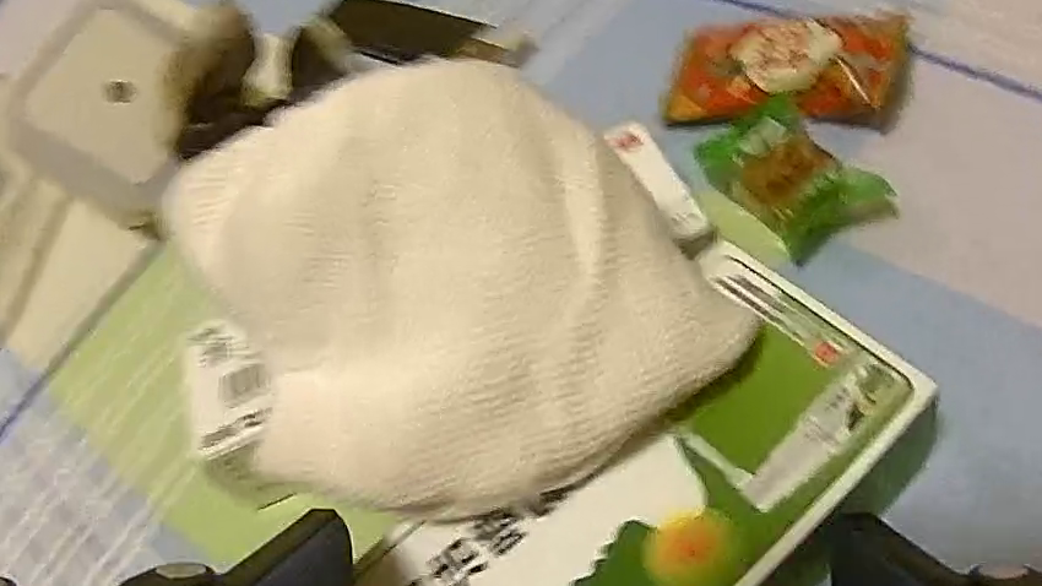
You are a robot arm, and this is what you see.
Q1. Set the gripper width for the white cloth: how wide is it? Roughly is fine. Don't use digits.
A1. seven centimetres

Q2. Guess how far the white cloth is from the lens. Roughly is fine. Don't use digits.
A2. fifteen centimetres

